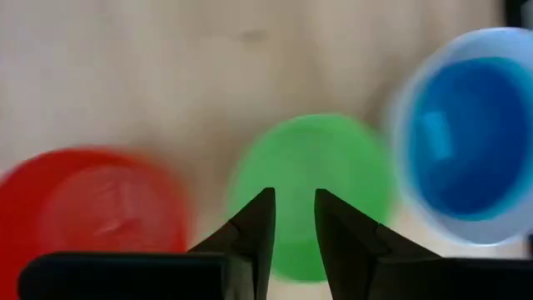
### which direction does the red bowl at column 92, row 204 need to go to line up with the gripper, right or left as seen in the picture?
right

### Answer right or left: where is the red bowl at column 92, row 204 relative to the white bowl at column 466, row 134 in the photo?
left

### To get to the white bowl at column 466, row 134, what vertical direction in the photo does the red bowl at column 92, row 204 need to move in?
up

